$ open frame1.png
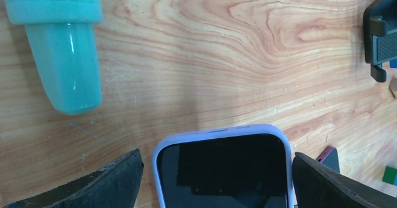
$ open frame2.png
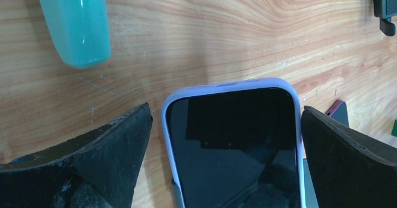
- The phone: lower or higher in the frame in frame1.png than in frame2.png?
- lower
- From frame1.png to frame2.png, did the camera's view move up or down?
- down
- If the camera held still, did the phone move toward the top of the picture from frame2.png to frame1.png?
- no
